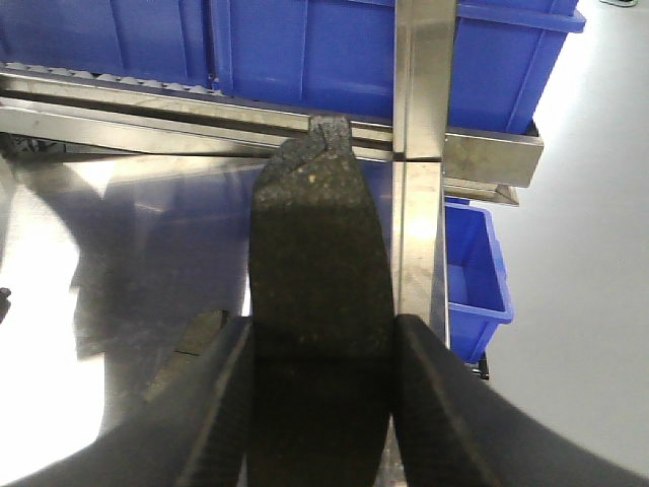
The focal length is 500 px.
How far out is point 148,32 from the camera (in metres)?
0.73

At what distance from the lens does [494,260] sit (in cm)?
115.2

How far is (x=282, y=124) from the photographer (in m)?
0.69

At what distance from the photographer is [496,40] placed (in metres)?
0.63

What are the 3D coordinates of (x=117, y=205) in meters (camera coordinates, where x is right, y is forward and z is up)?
(-0.245, 0.595, 0.027)

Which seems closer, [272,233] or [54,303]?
[272,233]

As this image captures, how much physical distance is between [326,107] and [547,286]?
124.1 centimetres

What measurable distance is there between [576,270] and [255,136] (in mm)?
1503

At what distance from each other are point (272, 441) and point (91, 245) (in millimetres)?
487

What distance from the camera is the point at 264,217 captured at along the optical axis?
0.11 metres

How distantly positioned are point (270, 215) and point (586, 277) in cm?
189.4

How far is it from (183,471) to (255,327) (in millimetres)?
51

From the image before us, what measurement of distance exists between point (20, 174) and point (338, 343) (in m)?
0.69

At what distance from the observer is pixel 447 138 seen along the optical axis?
2.227 ft

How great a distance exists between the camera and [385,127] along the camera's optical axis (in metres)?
0.67

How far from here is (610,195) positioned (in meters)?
2.11

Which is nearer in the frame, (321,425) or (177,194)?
(321,425)

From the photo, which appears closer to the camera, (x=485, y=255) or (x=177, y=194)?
(x=177, y=194)

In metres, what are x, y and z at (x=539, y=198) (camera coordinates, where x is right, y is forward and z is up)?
(0.909, 2.122, 0.125)

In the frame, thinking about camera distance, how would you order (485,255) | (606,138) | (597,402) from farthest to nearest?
(606,138)
(597,402)
(485,255)

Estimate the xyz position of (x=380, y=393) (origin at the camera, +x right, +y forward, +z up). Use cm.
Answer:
(1.3, 11.7, -3.9)

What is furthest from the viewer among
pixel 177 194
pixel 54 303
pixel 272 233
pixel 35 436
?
pixel 177 194

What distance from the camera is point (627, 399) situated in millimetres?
1302
